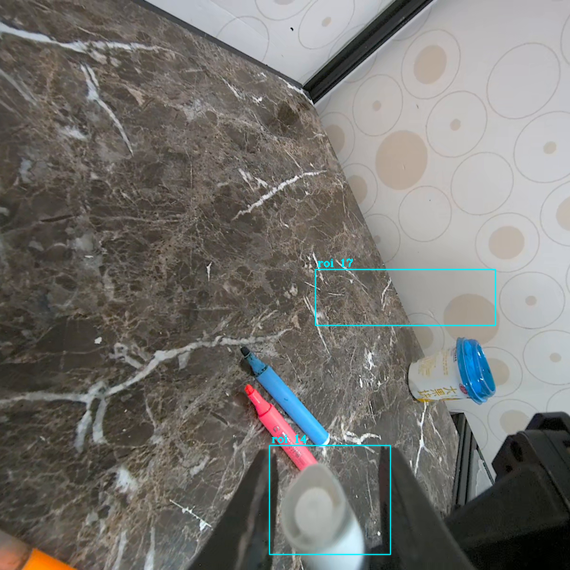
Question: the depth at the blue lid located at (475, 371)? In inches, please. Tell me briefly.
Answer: 18.4 inches.

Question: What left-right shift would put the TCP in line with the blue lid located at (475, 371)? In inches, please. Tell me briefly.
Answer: 8.6 inches right to line up with the blue lid located at (475, 371).

